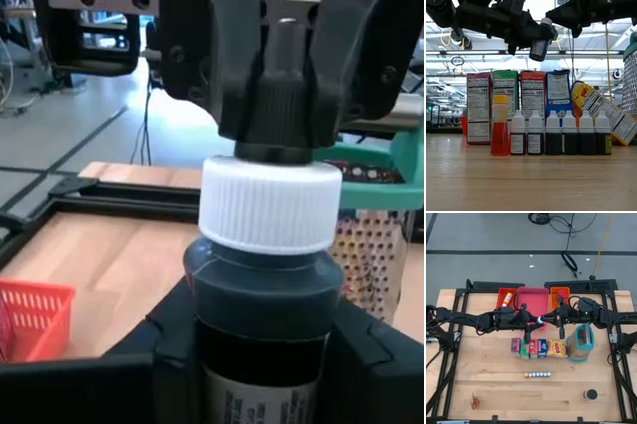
the dark cylindrical bottle at pixel 264,311 distance to camera: 7cm
depth order pixel 15,205 vs pixel 205,124 - farther: Pixel 205,124
pixel 240,80 depth: 7cm
pixel 317,54 z distance from camera: 7cm
est. distance the dark cylindrical bottle at pixel 264,311 to pixel 240,80: 4cm
pixel 11,285 depth: 36cm
camera-to-pixel 363,356 distance: 6cm
pixel 18,187 camera distance: 239cm
